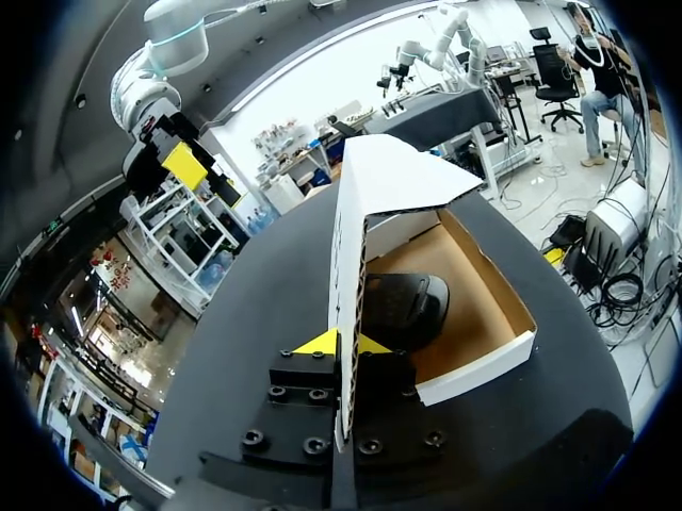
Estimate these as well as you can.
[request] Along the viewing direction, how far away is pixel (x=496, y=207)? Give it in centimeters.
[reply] 123.5 centimeters
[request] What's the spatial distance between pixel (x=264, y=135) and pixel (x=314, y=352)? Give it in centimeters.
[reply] 535.4 centimeters
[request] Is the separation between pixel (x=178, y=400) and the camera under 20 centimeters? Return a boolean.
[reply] false
